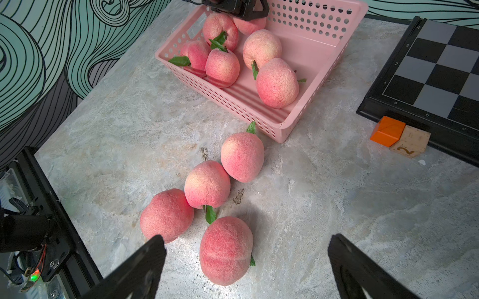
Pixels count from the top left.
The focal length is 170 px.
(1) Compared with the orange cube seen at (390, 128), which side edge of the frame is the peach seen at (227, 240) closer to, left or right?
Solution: left
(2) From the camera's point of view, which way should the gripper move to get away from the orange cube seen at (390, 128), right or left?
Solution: left
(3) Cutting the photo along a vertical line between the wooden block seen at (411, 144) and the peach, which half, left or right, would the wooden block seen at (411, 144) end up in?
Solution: right
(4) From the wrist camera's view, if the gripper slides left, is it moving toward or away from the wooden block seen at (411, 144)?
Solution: away from
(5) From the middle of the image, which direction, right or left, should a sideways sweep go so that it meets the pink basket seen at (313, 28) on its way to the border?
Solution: right
